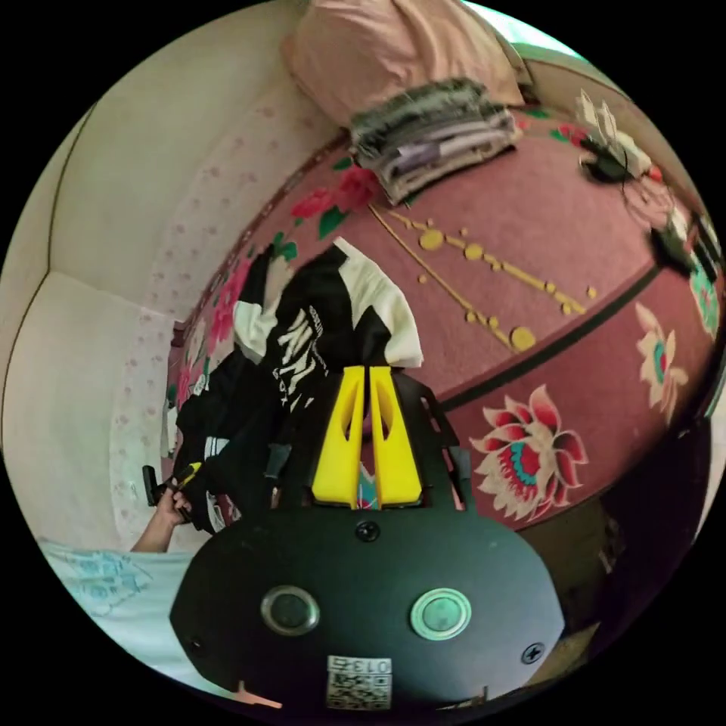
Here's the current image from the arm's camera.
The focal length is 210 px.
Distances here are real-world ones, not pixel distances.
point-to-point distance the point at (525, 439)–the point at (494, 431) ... 4.5 centimeters
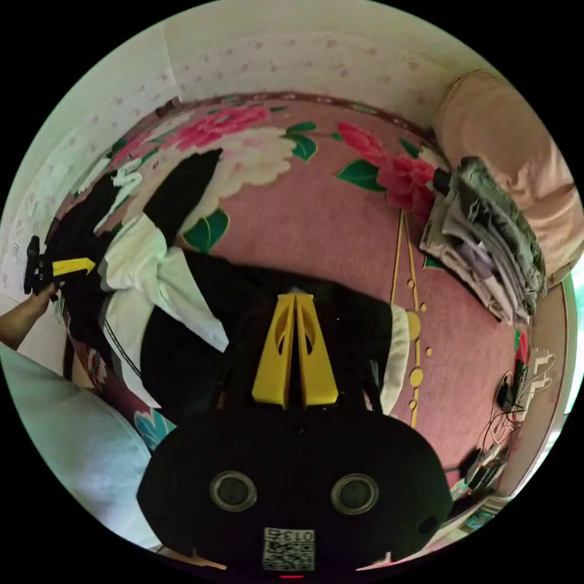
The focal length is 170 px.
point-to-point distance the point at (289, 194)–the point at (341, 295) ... 27.8 centimeters
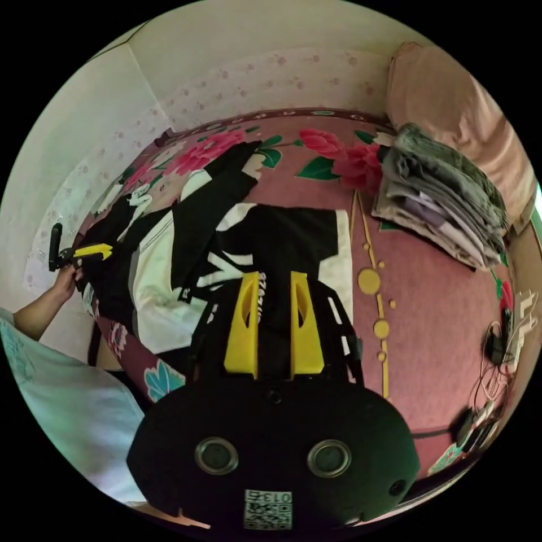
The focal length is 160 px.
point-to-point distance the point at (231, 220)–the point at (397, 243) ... 43.4 centimeters
